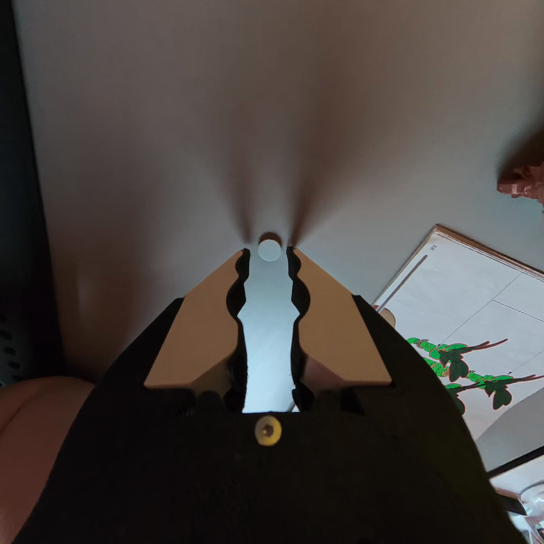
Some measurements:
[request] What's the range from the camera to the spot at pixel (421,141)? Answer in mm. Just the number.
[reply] 119
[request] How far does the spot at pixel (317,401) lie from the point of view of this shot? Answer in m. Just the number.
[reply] 0.059
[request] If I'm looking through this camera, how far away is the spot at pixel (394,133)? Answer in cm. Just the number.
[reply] 11.9
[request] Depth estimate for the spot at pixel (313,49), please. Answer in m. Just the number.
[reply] 0.105
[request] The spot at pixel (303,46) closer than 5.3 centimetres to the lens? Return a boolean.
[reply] False
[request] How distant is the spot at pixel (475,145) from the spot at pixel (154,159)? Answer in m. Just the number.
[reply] 0.175
